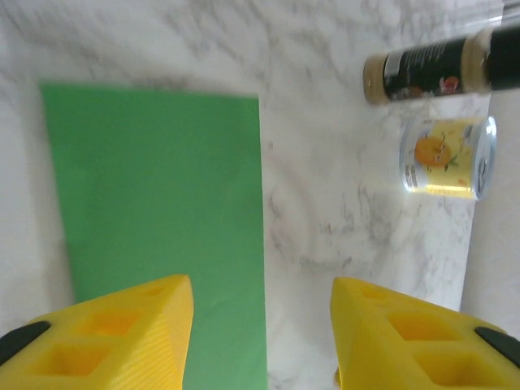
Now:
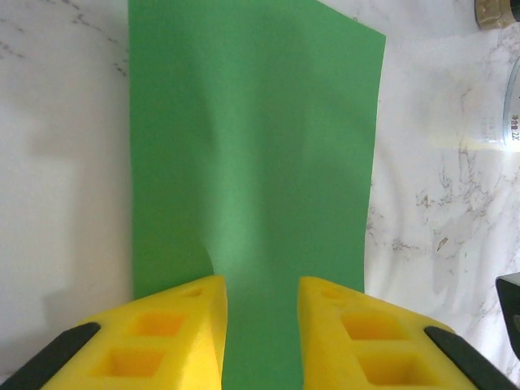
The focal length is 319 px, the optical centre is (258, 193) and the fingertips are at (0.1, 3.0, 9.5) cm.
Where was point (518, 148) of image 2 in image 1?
[413, 190]
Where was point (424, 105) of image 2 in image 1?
[320, 157]
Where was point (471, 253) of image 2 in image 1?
[376, 273]
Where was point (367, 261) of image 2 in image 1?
[278, 272]
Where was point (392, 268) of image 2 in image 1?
[300, 279]
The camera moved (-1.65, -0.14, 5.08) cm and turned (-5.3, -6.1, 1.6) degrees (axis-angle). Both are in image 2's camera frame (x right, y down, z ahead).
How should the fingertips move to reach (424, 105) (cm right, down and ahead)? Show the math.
Match in image 1: (320, 157)
Lens distortion: small
Corrected for the turn = (320, 157) rotated by (5.3, 6.1, -1.6) degrees = (356, 123)
Disparity in x = 356 − 424 = -68 px
Pixels from centre = 356 − 258 = 98 px
Depth = (focal length × move right − pixels from centre × move ahead) ÷ disparity = (319 × (-1.65) − 98 × 5.08) ÷ (-68) = (-526.35 − 497.84) ÷ (-68) = -1024.19 ÷ (-68) = 15.1 cm
Right of the camera = (x − centre x) × depth ÷ focal length = (424 − 258) × 15.1 ÷ 319 = 7.9 cm
Down from the camera = (y − centre y) × depth ÷ focal length = (105 − 193) × 15.1 ÷ 319 = -4.2 cm
Offset = (right, down, depth) − fingertips = (7.9, -4.2, 15.1) − (0.1, 3.0, 9.5) = (7.8, -7.2, 5.6) cm
Between the fingers? no
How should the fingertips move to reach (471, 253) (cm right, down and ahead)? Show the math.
Match in image 1: (376, 273)
Lens distortion: small
Corrected for the turn = (376, 273) rotated by (5.3, 6.1, -1.6) degrees = (416, 241)
Disparity in x = 416 − 471 = -55 px
Pixels from centre = 416 − 258 = 158 px
Depth = (focal length × move right − pixels from centre × move ahead) ÷ disparity = (319 × (-1.65) − 158 × 5.08) ÷ (-55) = (-526.35 − 802.64) ÷ (-55) = -1328.99 ÷ (-55) = 24.2 cm
Right of the camera = (x − centre x) × depth ÷ focal length = (471 − 258) × 24.2 ÷ 319 = 16.2 cm
Down from the camera = (y − centre y) × depth ÷ focal length = (253 − 193) × 24.2 ÷ 319 = 4.6 cm
Offset = (right, down, depth) − fingertips = (16.2, 4.6, 24.2) − (0.1, 3.0, 9.5) = (16.1, 1.6, 14.7) cm
Between the fingers? no
